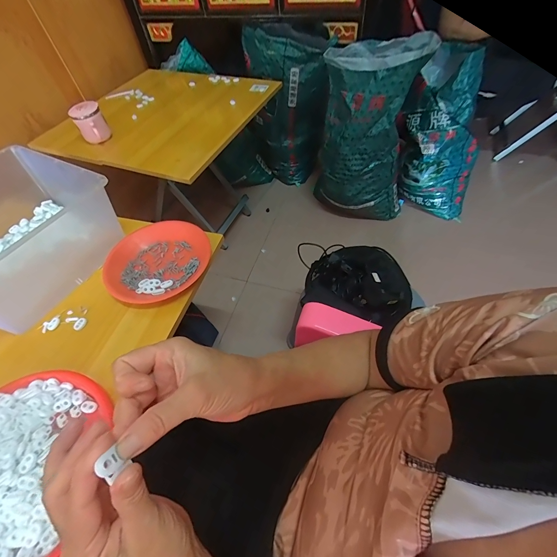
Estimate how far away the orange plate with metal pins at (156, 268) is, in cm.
55.8
